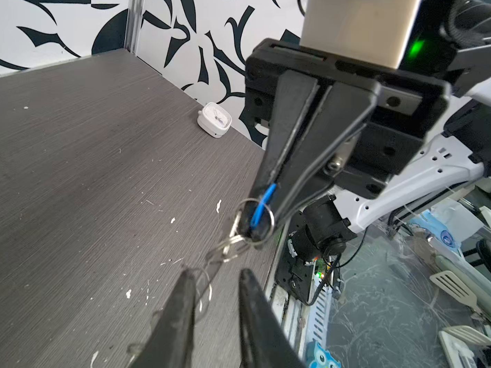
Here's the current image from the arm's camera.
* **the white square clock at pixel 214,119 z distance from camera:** 67 centimetres
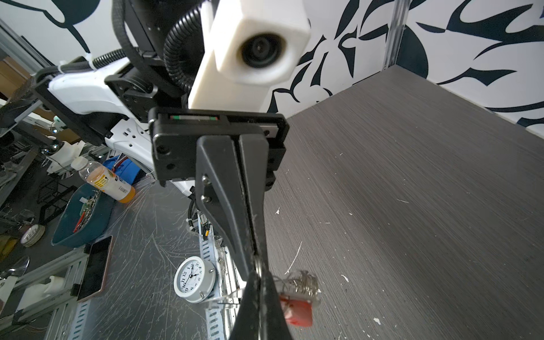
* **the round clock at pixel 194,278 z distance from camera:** 43 centimetres
